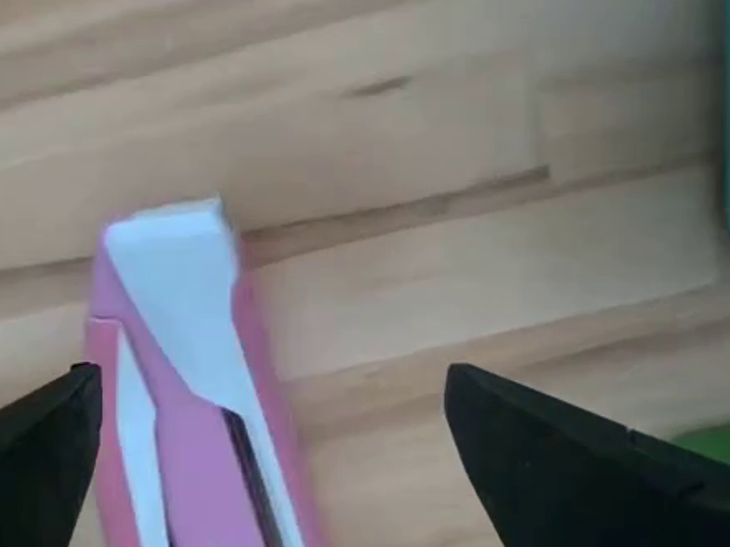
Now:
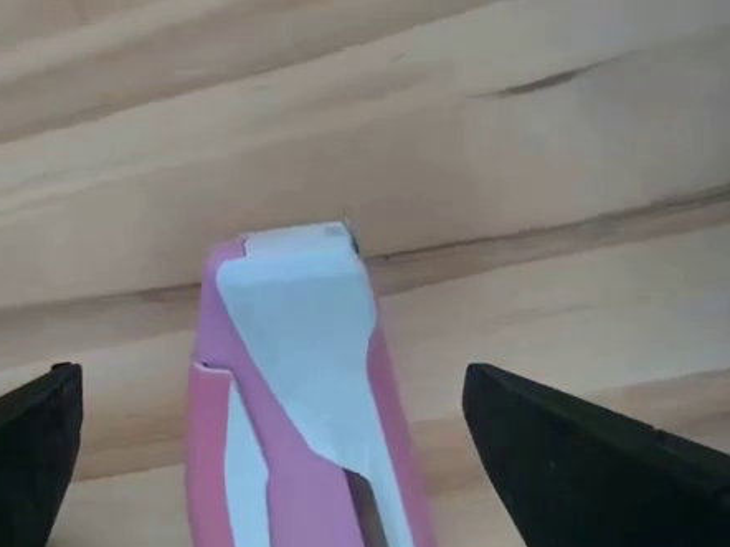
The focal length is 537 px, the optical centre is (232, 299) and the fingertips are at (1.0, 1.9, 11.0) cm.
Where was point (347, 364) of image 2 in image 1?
[217, 311]
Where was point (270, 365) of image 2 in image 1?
[155, 317]
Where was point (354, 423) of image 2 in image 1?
[225, 363]
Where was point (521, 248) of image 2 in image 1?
[370, 224]
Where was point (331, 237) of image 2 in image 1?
[202, 207]
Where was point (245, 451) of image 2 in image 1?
[133, 390]
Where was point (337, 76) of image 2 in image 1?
[213, 77]
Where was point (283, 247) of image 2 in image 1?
[162, 213]
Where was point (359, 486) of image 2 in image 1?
[234, 423]
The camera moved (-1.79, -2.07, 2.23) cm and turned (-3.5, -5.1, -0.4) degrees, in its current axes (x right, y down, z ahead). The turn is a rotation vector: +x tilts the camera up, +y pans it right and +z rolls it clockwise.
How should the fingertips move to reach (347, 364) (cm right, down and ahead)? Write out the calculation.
Match in image 1: (217, 311)
Lens distortion: small
Without the rotation = (217, 311) rotated by (3.5, 5.1, 0.4) degrees = (265, 278)
Parallax in y = 278 - 364 = -86 px
Pixels from centre = 278 - 299 = -21 px
Depth = (focal length × move down - pixels from centre × move ahead) / parallax = (537 × (-2.07) - (-21) × 2.23) / (-86) = (-1111.59 - (-46.83)) / (-86) = -1064.76 / (-86) = 12.4 cm
Right of the camera = (x - centre x) × depth / focal length = (347 - 232) × 12.4 / 537 = 2.7 cm
Down from the camera = (y - centre y) × depth / focal length = (364 - 299) × 12.4 / 537 = 1.5 cm
Offset = (right, down, depth) - fingertips = (2.7, 1.5, 12.4) - (1.0, 1.9, 11.0) = (1.7, -0.4, 1.4) cm
Between the fingers? maybe
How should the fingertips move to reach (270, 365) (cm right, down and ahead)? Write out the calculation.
Match in image 1: (155, 317)
Lens distortion: small
Without the rotation = (155, 317) rotated by (3.5, 5.1, 0.4) degrees = (203, 284)
Parallax in y = 284 - 365 = -81 px
Pixels from centre = 284 - 299 = -15 px
Depth = (focal length × move down - pixels from centre × move ahead) / parallax = (537 × (-2.07) - (-15) × 2.23) / (-81) = (-1111.59 - (-33.45)) / (-81) = -1078.14 / (-81) = 13.3 cm
Right of the camera = (x - centre x) × depth / focal length = (270 - 232) × 13.3 / 537 = 0.9 cm
Down from the camera = (y - centre y) × depth / focal length = (365 - 299) × 13.3 / 537 = 1.6 cm
Offset = (right, down, depth) - fingertips = (0.9, 1.6, 13.3) - (1.0, 1.9, 11.0) = (-0.1, -0.3, 2.3) cm
Between the fingers? no
